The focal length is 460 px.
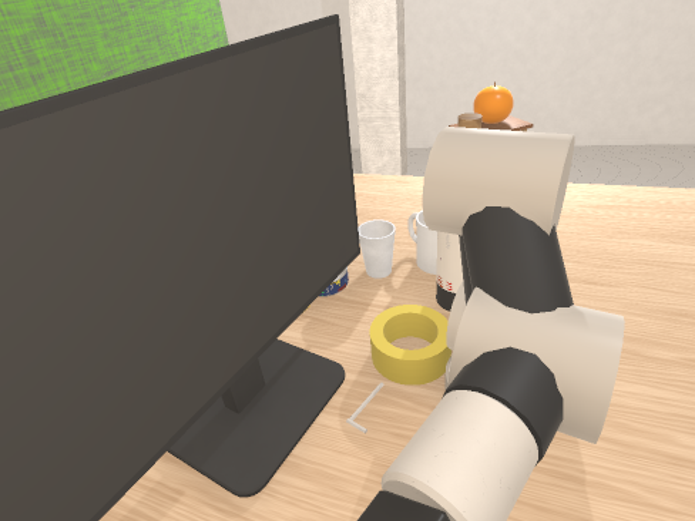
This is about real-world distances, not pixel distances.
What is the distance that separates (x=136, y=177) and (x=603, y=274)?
2.415 ft

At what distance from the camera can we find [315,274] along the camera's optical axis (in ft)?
2.159

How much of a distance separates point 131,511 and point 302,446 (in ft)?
0.664

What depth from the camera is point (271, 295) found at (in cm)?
57.7

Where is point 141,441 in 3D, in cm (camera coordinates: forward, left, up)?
(44.5, 20.5, -18.1)

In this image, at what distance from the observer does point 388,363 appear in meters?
0.612

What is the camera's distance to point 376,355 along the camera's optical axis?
627 millimetres

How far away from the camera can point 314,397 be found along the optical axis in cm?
60.2

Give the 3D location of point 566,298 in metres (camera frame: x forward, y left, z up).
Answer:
(0.313, -0.148, -0.026)

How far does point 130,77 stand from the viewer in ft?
1.168

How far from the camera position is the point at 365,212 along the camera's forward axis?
3.429 feet

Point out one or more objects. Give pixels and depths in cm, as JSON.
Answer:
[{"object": "cup", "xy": [378, 248], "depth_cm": 78.5}, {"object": "monitor", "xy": [110, 292], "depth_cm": 38.0}]

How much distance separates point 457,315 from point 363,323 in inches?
9.45

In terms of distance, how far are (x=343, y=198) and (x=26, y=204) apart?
0.433m

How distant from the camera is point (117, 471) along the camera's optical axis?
1.402 feet
